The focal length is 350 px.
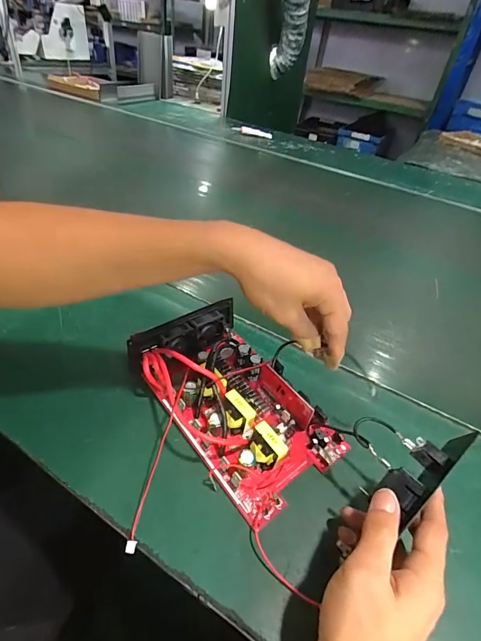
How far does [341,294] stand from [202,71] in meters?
1.849

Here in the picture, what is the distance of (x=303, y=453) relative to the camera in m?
0.351

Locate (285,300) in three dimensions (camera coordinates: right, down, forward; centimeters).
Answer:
(3.6, -1.6, 28.5)

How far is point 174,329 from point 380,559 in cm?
27.3

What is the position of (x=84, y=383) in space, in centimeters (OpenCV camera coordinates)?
(-17.4, 7.1, 39.6)

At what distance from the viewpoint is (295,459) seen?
13.64 inches

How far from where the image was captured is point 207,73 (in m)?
1.684

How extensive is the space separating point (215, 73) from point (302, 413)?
5.976 ft

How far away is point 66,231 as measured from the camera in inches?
10.86

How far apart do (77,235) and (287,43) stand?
5.554ft

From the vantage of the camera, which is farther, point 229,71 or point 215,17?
point 229,71

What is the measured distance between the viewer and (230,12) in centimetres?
133.6

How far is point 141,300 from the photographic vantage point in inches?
19.90

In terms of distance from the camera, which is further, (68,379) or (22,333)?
(22,333)

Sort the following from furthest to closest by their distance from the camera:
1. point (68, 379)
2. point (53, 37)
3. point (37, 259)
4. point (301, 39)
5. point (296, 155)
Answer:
1. point (53, 37)
2. point (301, 39)
3. point (296, 155)
4. point (68, 379)
5. point (37, 259)

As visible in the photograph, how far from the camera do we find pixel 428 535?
0.239 metres

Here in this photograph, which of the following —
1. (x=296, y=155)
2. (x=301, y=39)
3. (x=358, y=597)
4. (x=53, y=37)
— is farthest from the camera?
(x=53, y=37)

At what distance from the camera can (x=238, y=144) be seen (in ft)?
4.173

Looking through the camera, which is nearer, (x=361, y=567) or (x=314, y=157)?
(x=361, y=567)

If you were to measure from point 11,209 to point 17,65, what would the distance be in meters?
2.371

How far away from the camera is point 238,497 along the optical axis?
0.315 meters

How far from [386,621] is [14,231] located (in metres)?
0.353

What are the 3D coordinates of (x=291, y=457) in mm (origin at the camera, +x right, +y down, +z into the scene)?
(50, 134, 348)
